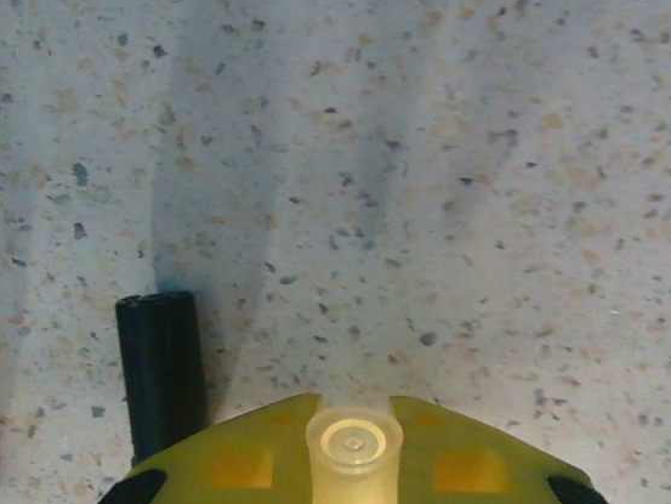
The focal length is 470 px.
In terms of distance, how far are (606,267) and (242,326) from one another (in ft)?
0.251

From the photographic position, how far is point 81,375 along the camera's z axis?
10.5 cm

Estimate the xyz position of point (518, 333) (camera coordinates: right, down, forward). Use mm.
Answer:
(38, 17, 98)

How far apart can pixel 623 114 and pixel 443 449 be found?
0.237 ft

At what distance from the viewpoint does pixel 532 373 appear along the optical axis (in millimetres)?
99

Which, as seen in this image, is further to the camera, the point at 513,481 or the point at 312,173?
the point at 312,173

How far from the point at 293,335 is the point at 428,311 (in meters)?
0.029

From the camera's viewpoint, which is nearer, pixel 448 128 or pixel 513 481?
pixel 513 481

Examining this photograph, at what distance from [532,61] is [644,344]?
0.206 feet

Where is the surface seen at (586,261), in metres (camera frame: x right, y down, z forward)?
(0.051, 0.002, 0.095)

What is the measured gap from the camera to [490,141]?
9.2 cm

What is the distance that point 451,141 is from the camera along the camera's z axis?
0.305 ft

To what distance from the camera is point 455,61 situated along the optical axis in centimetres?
9.1

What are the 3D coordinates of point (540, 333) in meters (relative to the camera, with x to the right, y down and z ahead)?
(0.043, 0.017, 0.097)

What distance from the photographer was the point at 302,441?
7.1cm

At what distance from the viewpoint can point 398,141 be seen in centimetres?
9.4

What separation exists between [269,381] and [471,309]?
4.6cm

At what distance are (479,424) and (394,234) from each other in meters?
0.039

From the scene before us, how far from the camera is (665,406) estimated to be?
3.86 inches

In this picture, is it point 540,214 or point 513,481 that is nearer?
point 513,481

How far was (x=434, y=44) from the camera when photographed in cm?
9.1
